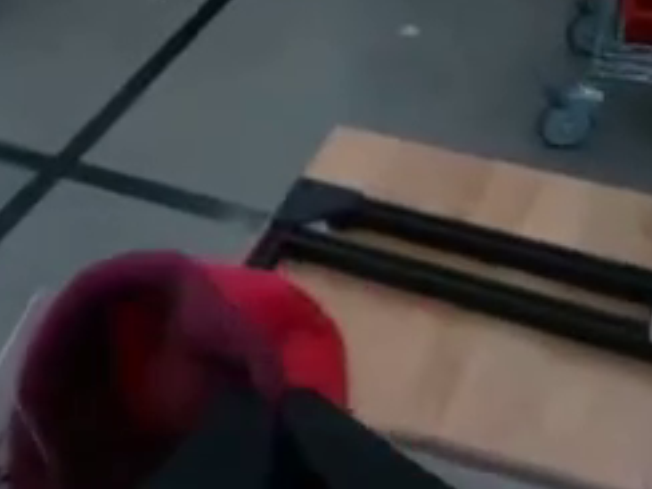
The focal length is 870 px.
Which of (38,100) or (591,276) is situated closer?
(591,276)

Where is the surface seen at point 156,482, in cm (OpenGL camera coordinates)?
(-1.5, -2.1, -7.5)

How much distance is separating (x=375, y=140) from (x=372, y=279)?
0.183 metres

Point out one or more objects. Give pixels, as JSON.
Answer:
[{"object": "red garment", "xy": [158, 391]}]

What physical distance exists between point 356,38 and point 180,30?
1.717 ft

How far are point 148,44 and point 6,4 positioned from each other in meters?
0.574

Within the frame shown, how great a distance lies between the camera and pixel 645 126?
2.179 meters

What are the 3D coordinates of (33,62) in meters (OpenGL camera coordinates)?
(-0.856, 0.532, -2.457)

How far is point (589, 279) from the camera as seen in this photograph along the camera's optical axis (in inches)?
27.08

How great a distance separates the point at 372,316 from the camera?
67.2 cm

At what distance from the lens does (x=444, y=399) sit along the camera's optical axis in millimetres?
617

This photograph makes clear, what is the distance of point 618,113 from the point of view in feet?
7.273

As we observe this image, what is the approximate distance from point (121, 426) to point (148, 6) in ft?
8.883

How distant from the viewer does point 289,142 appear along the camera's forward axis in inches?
85.39

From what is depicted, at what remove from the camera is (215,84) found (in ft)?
7.757

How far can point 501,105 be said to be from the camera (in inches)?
89.67

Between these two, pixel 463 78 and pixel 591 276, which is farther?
pixel 463 78

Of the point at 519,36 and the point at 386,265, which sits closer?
the point at 386,265
